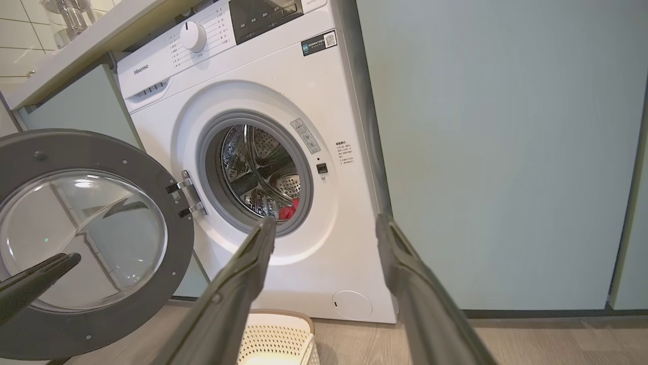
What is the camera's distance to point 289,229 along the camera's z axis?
2.175ft

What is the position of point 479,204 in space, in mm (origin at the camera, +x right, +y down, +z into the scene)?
(306, 45, 483)

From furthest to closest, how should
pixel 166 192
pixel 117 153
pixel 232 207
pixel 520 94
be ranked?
pixel 232 207
pixel 166 192
pixel 117 153
pixel 520 94

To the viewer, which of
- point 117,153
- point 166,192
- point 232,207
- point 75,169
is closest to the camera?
point 75,169

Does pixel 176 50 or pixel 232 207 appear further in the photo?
pixel 232 207

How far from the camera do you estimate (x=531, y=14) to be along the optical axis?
358mm

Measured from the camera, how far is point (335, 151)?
51.4 centimetres

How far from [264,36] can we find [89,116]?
619mm

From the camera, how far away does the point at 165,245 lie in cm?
61.1

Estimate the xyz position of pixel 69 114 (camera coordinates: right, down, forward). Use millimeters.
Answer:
(-784, -206, 719)

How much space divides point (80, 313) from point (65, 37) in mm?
806

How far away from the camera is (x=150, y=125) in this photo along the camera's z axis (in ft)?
2.101

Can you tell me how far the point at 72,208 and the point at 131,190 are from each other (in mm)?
110

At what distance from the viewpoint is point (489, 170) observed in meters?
0.456

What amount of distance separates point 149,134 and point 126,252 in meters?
0.308

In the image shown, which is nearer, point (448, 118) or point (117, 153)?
point (448, 118)

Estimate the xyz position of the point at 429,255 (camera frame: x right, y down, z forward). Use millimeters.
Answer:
(237, 166, 555)

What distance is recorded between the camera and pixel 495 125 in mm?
426

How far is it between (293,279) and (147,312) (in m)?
0.363

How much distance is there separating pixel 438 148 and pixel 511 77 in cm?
15.8

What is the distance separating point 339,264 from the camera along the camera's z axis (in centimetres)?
63.0

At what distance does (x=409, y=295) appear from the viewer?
0.228 ft

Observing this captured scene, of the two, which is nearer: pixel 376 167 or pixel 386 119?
pixel 386 119
